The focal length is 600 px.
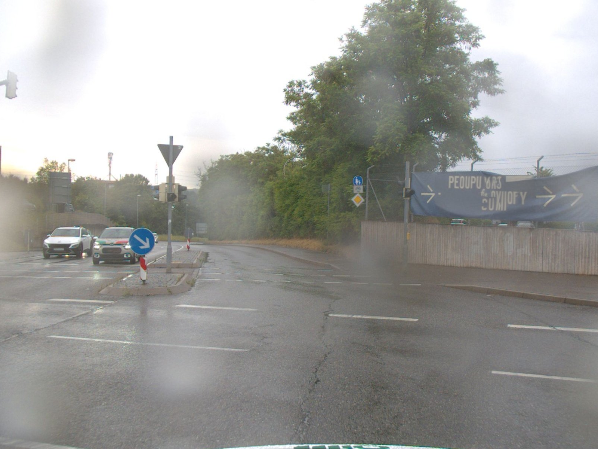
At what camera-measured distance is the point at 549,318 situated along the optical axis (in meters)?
9.92

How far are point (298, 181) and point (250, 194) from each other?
30.2 m

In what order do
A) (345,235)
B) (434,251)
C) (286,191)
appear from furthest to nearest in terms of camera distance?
(286,191)
(345,235)
(434,251)

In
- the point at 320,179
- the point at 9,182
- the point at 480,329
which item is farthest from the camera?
the point at 9,182

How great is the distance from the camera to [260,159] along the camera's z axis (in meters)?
74.3

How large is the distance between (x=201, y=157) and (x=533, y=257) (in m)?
10.3

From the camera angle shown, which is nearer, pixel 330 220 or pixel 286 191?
pixel 330 220

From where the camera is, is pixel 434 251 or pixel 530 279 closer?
pixel 530 279

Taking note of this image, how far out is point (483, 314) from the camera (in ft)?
34.7

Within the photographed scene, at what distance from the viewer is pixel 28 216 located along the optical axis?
51777 mm

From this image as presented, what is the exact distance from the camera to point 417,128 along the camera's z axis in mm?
28950

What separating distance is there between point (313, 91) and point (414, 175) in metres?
15.0

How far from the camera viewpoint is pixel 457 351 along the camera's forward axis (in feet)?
24.2

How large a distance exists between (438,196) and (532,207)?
3.73 metres

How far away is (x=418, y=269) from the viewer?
773 inches

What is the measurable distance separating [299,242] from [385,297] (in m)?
30.4

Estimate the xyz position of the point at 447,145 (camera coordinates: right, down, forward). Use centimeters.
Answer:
(639, -322, 2576)

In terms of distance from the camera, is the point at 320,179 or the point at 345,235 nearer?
the point at 345,235

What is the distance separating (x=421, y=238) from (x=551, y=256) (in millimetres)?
5045

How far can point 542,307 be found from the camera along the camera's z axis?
11.2 metres

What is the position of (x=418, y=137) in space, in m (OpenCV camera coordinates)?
(4.91, -3.40, 24.69)

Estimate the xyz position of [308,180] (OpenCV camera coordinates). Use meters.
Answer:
(0.79, -3.35, 48.07)

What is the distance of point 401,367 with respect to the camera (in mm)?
6598
